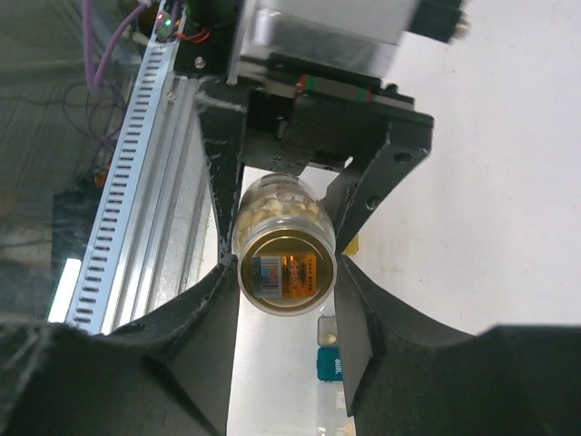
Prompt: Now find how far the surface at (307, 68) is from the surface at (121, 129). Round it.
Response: 37cm

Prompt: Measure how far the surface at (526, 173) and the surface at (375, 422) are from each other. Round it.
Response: 41cm

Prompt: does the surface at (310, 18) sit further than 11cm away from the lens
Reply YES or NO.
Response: NO

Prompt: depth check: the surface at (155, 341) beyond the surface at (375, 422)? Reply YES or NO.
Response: NO

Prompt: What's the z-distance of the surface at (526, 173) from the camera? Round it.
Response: 39cm

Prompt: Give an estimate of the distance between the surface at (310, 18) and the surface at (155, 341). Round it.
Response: 8cm

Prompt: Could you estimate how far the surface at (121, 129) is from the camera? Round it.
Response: 44cm

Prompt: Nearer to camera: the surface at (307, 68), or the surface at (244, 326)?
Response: the surface at (307, 68)

